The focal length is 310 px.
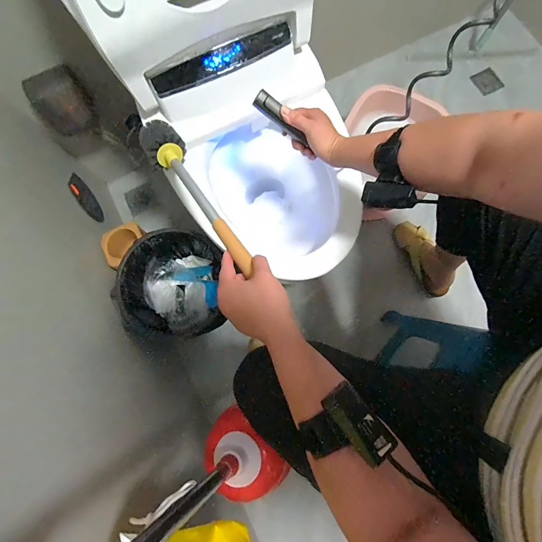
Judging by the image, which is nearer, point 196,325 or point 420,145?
point 420,145

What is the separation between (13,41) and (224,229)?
2.088ft

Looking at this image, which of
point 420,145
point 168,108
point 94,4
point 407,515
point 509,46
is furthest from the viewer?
point 509,46

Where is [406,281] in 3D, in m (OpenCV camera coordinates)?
(0.421, 0.033, 0.952)

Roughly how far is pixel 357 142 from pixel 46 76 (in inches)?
28.33

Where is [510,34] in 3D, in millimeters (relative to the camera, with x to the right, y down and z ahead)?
(866, -857, 1107)

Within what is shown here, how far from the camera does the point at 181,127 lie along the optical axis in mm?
639

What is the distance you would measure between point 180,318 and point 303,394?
517 mm

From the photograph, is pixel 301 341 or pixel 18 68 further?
pixel 18 68

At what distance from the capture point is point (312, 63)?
664 mm

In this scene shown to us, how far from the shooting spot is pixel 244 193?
81.7 cm

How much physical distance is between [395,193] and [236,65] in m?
0.423

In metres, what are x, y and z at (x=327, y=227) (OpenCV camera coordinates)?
(0.118, -0.090, 0.635)

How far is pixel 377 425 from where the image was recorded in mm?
277

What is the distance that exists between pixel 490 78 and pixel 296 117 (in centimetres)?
112.2

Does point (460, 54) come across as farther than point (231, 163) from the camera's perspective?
Yes

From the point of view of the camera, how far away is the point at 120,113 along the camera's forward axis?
84.7 centimetres

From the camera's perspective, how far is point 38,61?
0.667 meters

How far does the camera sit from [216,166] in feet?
2.582

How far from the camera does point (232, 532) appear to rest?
42.1 cm

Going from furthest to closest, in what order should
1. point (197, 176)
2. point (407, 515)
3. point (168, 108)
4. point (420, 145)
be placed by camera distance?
point (197, 176)
point (168, 108)
point (420, 145)
point (407, 515)

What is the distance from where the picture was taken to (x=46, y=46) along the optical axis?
26.05 inches

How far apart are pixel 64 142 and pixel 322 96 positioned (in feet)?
2.181
